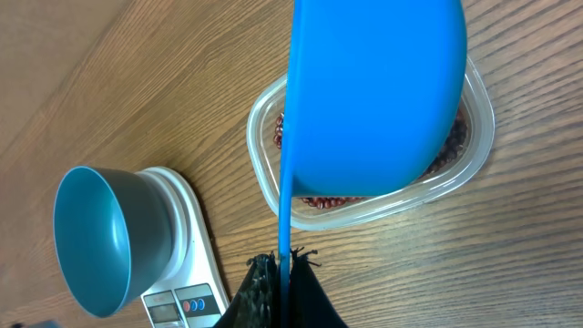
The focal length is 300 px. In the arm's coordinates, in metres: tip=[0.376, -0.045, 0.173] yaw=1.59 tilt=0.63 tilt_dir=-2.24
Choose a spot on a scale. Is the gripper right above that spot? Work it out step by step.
Scale: pixel (185, 300)
Spot straight below the gripper: (375, 210)
Error right in the picture ≈ -0.245 m
Error up in the picture ≈ -0.149 m
Picture right, in the arm's axes = (cos(yaw), sin(yaw)) = (cos(1.59), sin(1.59)) = (-0.019, 1.000)
Picture up, in the arm's axes = (-sin(yaw), cos(yaw)) = (-1.000, -0.019)
Move = error right × picture right + error up × picture up = -0.245 × (-0.019, 1.000) + (-0.149) × (-1.000, -0.019) = (0.154, -0.242) m
Target = tip + move = (0.376, -0.045) + (0.154, -0.242) = (0.530, -0.287) m
Length of the move = √(0.154² + (-0.242)²) = 0.287 m
Lined up (within 0.02 m)? 0.287 ≥ 0.02, so no
